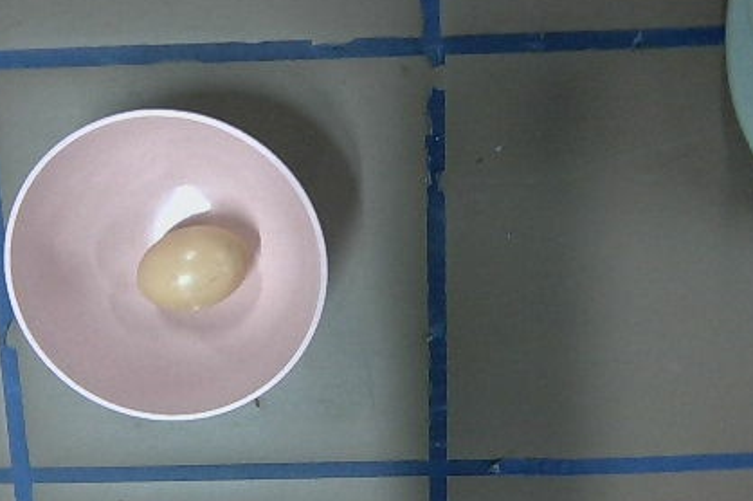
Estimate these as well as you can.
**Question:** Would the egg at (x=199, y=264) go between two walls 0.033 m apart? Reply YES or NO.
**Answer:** NO.

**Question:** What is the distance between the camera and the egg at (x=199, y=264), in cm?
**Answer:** 41.7 cm.

